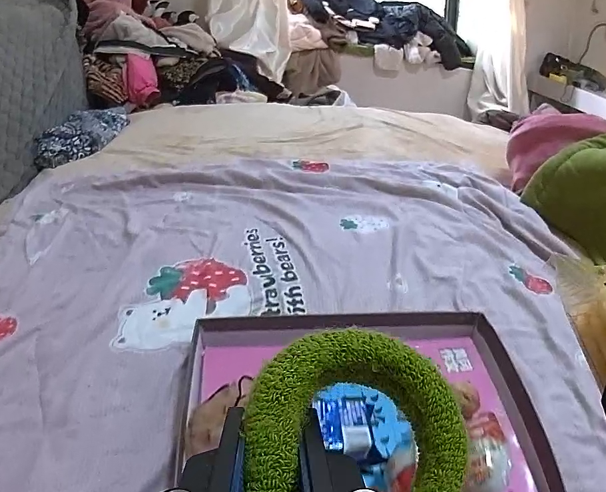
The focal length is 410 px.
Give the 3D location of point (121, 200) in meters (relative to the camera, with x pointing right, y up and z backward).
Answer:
(-0.311, 0.087, -0.664)

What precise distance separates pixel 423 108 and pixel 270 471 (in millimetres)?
2929

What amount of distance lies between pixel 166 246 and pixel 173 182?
0.757 ft

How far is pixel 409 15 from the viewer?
246.1cm

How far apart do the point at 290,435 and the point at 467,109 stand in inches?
119.19

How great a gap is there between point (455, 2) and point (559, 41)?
0.918 meters

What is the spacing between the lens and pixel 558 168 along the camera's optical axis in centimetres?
64.8

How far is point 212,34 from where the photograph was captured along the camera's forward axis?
1.980 meters

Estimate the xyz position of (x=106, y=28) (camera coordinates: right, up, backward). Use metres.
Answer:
(-0.792, 0.959, -1.423)

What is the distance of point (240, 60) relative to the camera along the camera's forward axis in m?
1.956

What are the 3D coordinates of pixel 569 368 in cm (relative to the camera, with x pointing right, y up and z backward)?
(30.5, -12.3, -37.9)

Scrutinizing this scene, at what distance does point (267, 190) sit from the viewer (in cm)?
70.8

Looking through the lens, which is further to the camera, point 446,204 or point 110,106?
point 110,106

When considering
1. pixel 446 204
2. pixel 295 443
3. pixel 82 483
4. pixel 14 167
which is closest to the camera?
pixel 295 443

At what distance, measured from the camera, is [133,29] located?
1.476 metres

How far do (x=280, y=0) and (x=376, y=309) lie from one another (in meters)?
2.230

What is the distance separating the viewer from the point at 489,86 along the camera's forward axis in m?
2.521

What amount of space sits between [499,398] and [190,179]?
61.9 cm

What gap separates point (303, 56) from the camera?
2337mm

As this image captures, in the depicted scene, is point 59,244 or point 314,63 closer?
point 59,244

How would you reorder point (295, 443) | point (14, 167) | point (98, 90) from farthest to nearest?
point (98, 90) → point (14, 167) → point (295, 443)

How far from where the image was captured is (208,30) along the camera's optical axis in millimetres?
1999

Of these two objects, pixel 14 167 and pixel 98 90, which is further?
pixel 98 90
